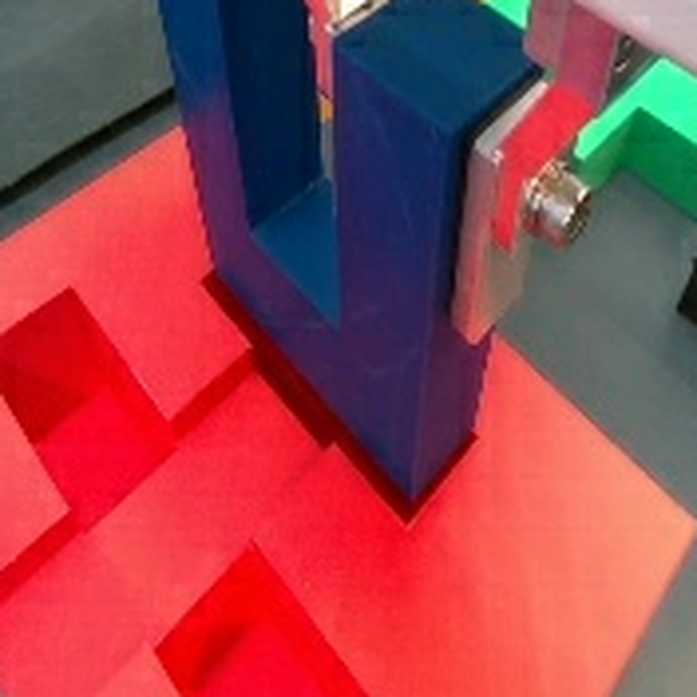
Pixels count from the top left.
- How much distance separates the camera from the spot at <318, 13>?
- I'd estimate 13.4 centimetres.
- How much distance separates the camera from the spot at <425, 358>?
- I'd estimate 14.9 centimetres.
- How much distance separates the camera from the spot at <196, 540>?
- I'd estimate 19.0 centimetres.
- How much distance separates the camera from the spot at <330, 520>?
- I'd estimate 18.2 centimetres.
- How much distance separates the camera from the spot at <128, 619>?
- I'd estimate 17.8 centimetres.
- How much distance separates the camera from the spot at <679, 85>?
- I'd estimate 33.6 centimetres.
